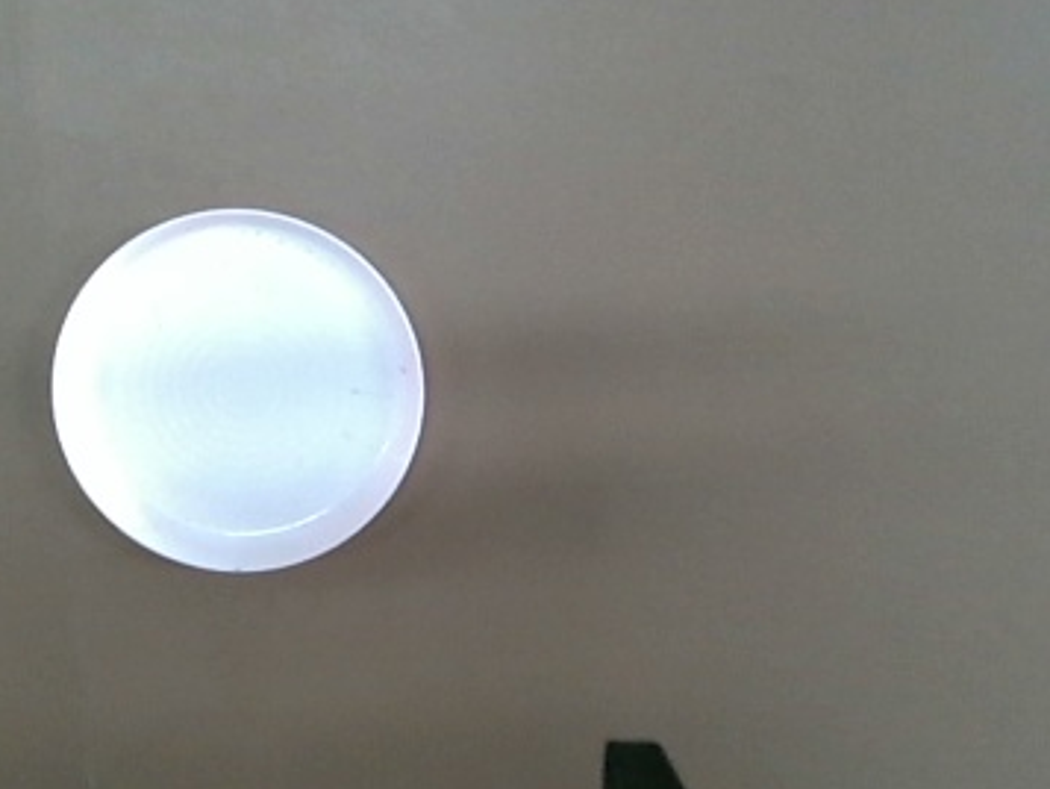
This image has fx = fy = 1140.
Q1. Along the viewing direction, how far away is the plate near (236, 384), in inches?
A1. I'd say 23.0 in.

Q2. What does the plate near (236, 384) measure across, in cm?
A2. I'd say 18.4 cm.

